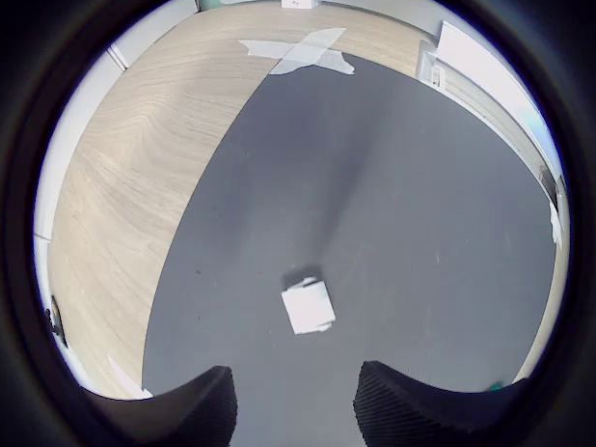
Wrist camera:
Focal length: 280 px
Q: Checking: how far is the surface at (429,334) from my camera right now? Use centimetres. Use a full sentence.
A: Seen from the camera, the surface at (429,334) lies at a depth of 14.0 cm.
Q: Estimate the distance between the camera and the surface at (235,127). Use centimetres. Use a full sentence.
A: The estimated depth of the surface at (235,127) from the camera is 17.9 cm.
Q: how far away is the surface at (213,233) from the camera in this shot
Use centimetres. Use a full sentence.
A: The estimated depth of the surface at (213,233) from the camera is 16.5 cm.
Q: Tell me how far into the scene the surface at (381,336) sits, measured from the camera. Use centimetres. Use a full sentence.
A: The surface at (381,336) has a depth from the camera of 14.4 cm.
